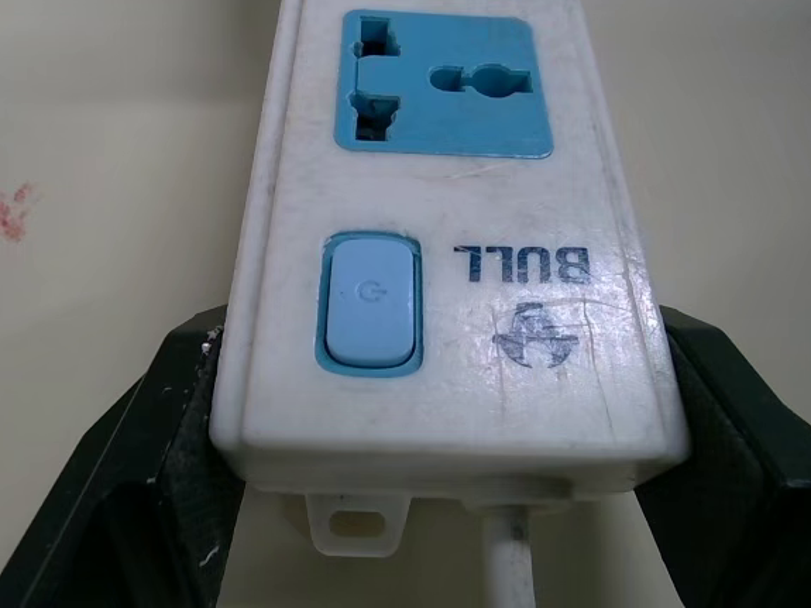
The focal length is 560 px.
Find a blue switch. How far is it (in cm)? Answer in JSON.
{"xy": [370, 325], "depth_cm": 6.8}
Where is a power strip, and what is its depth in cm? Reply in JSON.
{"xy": [446, 333], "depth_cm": 6.8}
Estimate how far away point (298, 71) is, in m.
0.091
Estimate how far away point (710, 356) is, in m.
0.069
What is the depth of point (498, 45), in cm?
9.4
